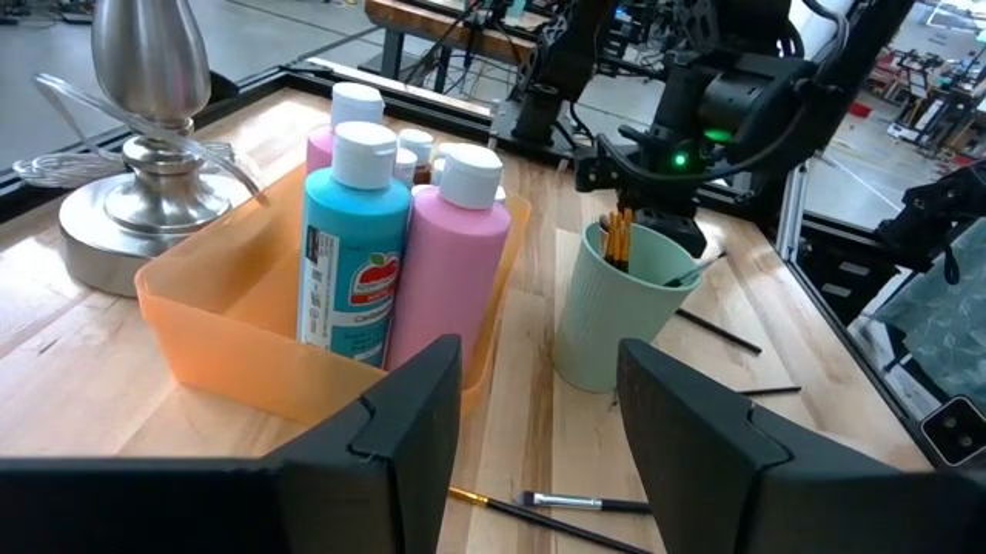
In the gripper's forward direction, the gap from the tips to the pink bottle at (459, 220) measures 6 inches.
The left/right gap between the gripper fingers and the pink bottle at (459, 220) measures 1 inch to the left.
